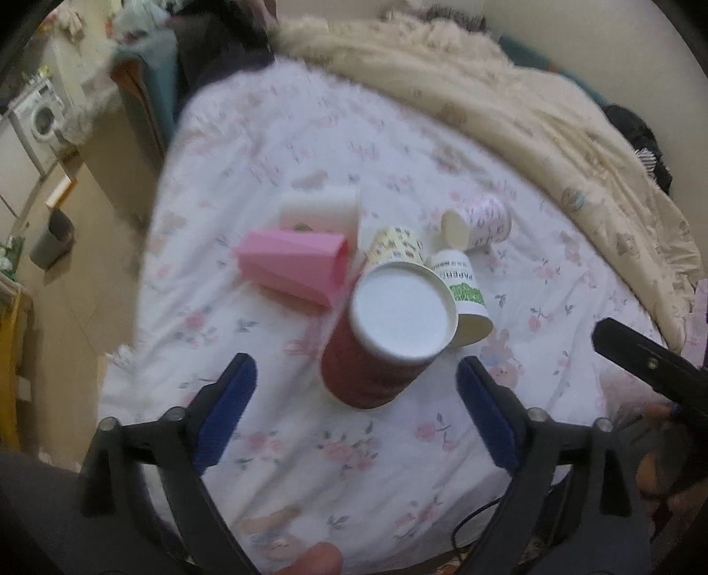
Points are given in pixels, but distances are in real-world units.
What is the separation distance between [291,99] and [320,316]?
454 millimetres

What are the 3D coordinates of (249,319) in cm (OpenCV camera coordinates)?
(-10.2, 3.3, 24.7)

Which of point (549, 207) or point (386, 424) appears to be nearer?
point (386, 424)

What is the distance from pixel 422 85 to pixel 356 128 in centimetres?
20.3

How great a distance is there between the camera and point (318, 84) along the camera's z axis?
0.505 meters

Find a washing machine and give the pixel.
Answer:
(38, 120)

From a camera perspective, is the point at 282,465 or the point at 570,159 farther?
the point at 570,159

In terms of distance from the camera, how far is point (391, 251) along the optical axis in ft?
0.795

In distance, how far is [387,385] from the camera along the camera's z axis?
0.158m

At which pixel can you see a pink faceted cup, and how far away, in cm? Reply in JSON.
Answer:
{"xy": [294, 270], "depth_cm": 22.8}

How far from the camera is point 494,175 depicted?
0.405 metres

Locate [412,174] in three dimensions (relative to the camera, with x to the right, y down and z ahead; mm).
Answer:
(88, -169, 391)

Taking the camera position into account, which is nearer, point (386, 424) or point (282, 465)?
point (282, 465)

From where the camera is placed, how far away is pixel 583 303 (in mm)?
305

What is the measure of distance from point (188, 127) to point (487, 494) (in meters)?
0.668

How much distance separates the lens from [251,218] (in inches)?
11.94

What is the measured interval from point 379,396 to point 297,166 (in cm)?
32.2

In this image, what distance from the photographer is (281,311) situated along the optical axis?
257mm

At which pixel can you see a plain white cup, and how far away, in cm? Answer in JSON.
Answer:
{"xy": [321, 210], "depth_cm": 25.8}

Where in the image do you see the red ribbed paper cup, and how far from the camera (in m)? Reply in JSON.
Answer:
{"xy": [376, 350], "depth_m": 0.129}

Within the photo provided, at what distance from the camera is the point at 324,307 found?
26.6 cm
